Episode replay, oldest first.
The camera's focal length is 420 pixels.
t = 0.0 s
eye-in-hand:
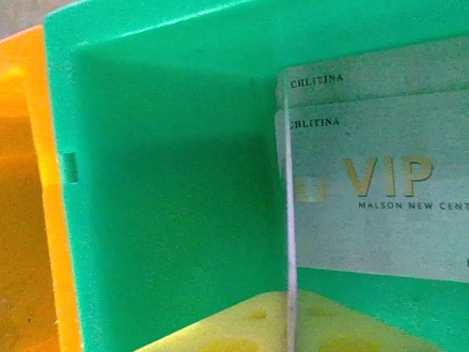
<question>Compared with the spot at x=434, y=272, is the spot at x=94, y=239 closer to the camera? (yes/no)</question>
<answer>yes</answer>
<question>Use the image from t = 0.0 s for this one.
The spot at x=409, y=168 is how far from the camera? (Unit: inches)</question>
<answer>4.6</answer>
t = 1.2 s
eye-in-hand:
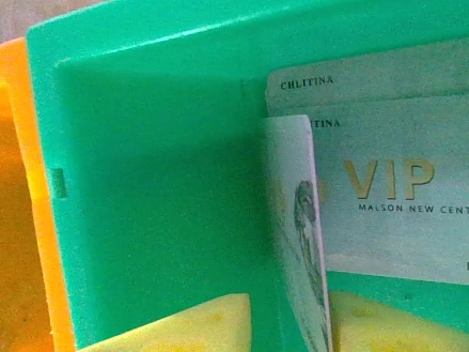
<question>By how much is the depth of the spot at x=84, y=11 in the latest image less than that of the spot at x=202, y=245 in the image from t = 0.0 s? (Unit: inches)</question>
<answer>1.5</answer>
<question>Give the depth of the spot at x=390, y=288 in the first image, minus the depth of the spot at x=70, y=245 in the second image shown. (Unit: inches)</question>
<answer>1.4</answer>
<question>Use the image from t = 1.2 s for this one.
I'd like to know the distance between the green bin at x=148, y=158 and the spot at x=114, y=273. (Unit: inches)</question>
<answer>1.1</answer>
